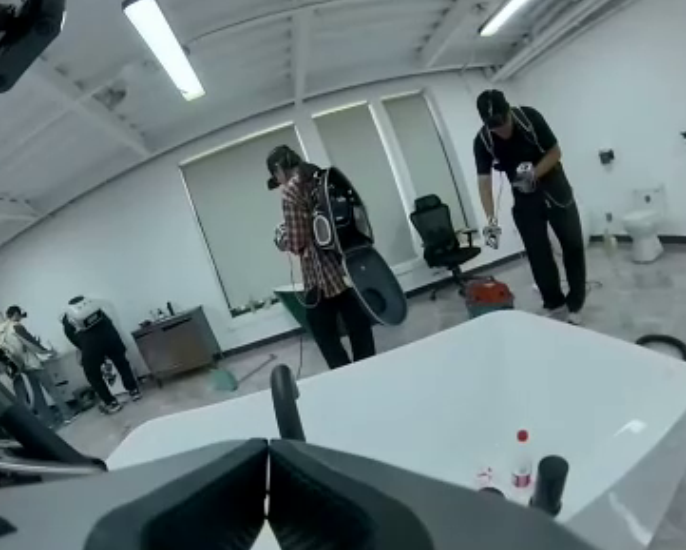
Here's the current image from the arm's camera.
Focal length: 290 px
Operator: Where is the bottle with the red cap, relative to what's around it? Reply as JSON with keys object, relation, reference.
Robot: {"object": "bottle with red cap", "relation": "in", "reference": "white tub"}
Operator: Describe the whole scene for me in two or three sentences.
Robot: A wide-angle wrist or gripper view shows a white-walled room with several people standing around, most wearing caps and some with gear on their backs. A white tub fills the foreground, with the dark gripper jaws in front of it. Behind are covered windows, a black office chair, a cabinet and a toilet.
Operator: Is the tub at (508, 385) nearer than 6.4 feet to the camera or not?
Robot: yes
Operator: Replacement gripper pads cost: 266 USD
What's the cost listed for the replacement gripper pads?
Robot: The replacement gripper pads cost 266 USD.
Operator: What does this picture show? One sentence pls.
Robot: A gripper's-eye view over a white bathtub in a bright room where several people are working with wearable equipment.
